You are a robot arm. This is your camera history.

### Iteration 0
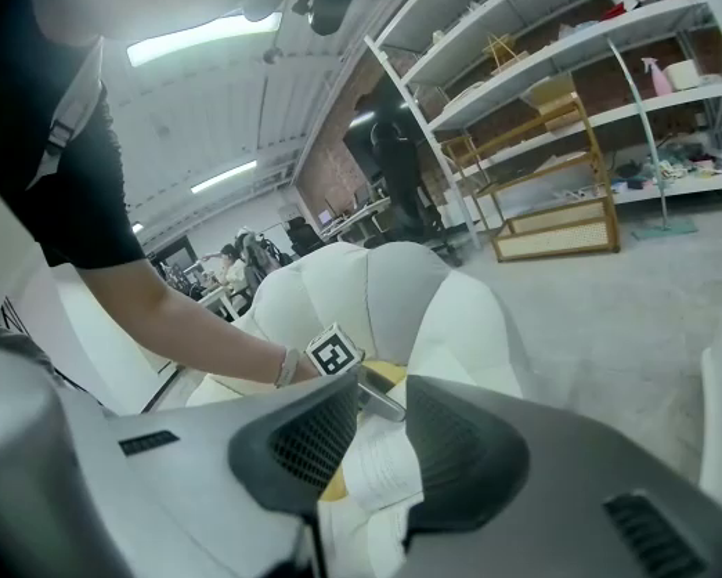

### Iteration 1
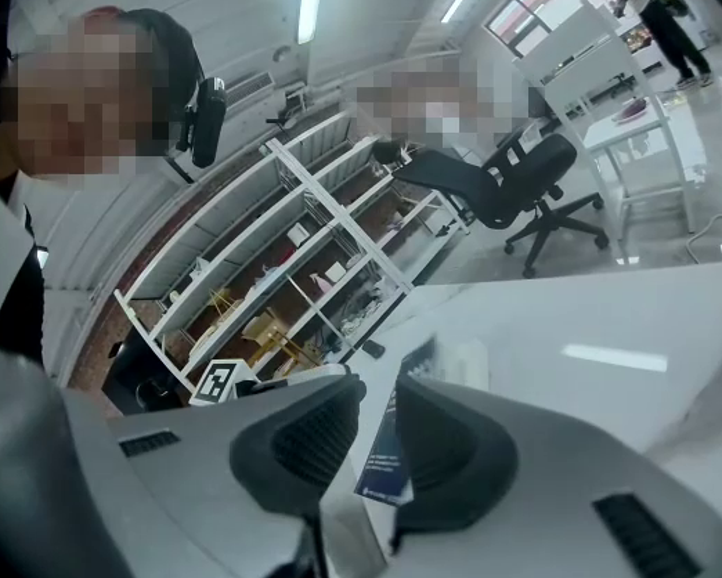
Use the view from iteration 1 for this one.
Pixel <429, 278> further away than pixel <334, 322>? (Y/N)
N
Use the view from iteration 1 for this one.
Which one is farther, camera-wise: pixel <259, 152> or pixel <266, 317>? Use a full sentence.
Of the two, pixel <259, 152> and pixel <266, 317>, the farther is pixel <259, 152>.
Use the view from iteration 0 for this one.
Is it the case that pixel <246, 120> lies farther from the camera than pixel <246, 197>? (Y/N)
N
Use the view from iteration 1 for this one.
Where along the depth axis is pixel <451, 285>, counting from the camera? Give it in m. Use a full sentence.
From the lens, pixel <451, 285> is about 0.60 m away.
